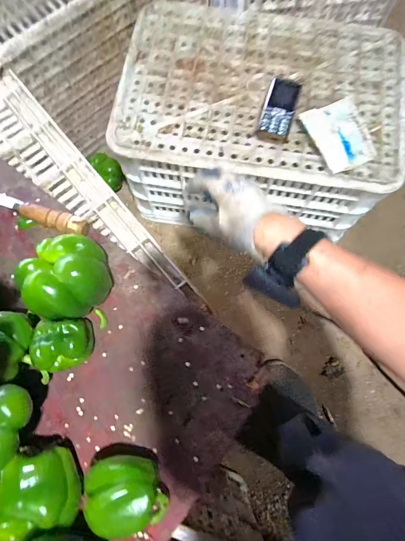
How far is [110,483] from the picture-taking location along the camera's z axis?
0.311m

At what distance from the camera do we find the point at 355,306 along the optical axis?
1.016 ft

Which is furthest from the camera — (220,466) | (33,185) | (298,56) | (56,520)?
(220,466)

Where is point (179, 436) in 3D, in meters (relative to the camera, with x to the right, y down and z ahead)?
(-0.027, 0.189, 0.365)

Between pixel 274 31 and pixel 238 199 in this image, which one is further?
pixel 274 31

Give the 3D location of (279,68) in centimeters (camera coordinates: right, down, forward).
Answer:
(14.3, -37.3, 58.9)

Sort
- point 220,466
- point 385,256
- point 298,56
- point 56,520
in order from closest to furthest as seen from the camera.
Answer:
1. point 56,520
2. point 298,56
3. point 220,466
4. point 385,256

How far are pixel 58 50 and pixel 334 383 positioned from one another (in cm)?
86.0

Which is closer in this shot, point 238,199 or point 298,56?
point 238,199

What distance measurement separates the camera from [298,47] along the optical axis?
59.5cm

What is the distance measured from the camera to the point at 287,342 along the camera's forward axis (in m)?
0.740

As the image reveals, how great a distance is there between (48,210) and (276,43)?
0.518m

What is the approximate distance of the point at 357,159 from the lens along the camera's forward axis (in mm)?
516

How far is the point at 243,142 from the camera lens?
0.553 metres

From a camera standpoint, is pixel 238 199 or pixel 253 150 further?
pixel 253 150

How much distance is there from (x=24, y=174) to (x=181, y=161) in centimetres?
24.2

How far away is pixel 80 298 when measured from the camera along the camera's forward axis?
0.352 m

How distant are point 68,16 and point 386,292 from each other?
0.649m

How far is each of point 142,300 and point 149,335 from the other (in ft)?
0.148

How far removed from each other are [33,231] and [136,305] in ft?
0.573

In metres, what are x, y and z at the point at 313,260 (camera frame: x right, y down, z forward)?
(0.114, -0.010, 0.330)

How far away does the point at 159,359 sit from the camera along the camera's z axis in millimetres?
388

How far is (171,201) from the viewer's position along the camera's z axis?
69.9 centimetres
